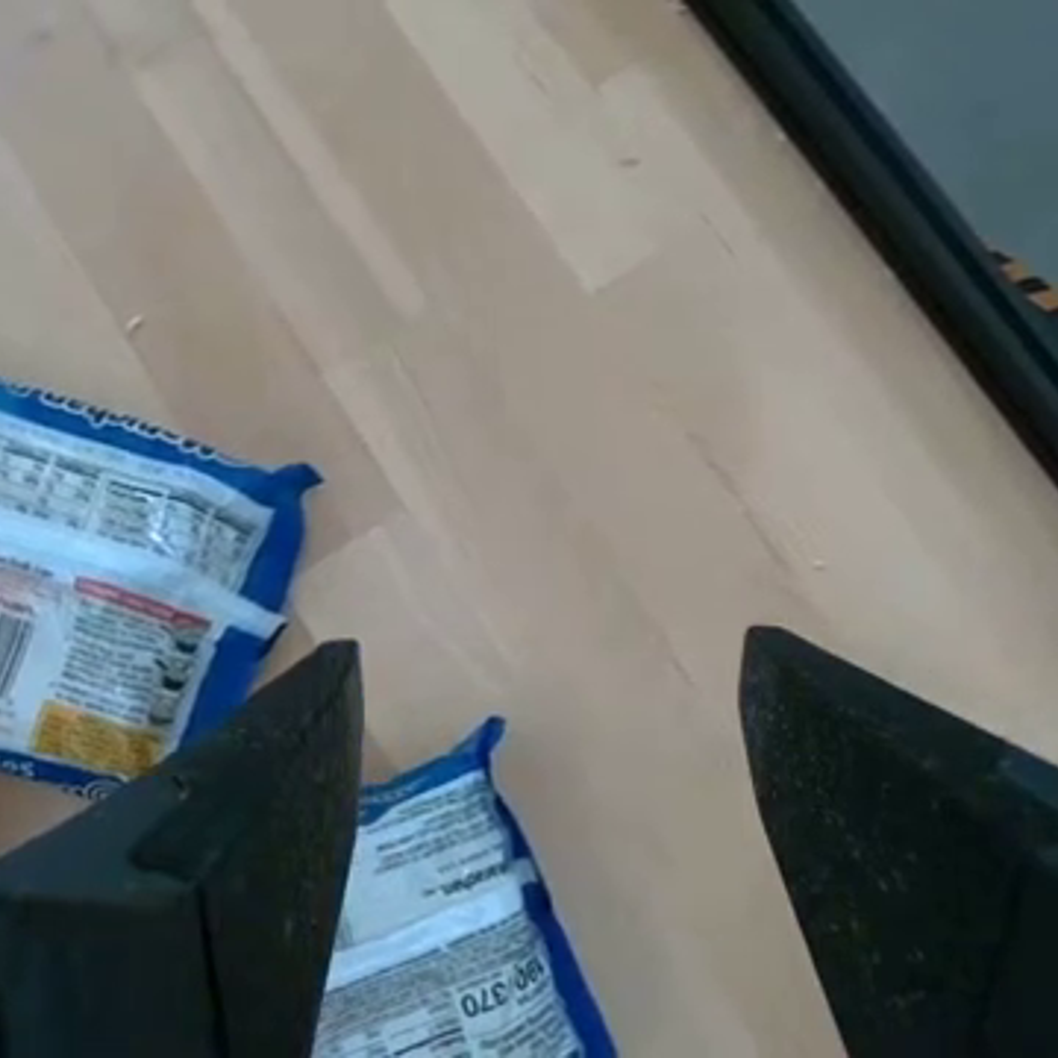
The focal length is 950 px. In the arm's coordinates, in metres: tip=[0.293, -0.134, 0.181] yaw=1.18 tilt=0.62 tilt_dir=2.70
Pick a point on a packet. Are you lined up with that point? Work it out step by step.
Packet: at (30, 645)
Spot straight below the gripper: (470, 741)
Error right in the image: about -0.122 m
Error up in the image: about 0.025 m
Image right, in the arm's axes = (cos(yaw), sin(yaw)) = (cos(1.18), sin(1.18)) = (0.381, 0.925)
Image up, in the arm's axes = (-sin(yaw), cos(yaw)) = (-0.925, 0.381)
Move = error right * image right + error up * image up = -0.122 * (0.381, 0.925) + 0.025 * (-0.925, 0.381) = (-0.070, -0.103) m
Goal = tip + move = (0.293, -0.134) + (-0.070, -0.103) = (0.223, -0.237) m
Length of the move = sqrt((-0.070)^2 + (-0.103)^2) = 0.125 m
Lined up (within 0.02 m)? 0.125 >= 0.02, so no
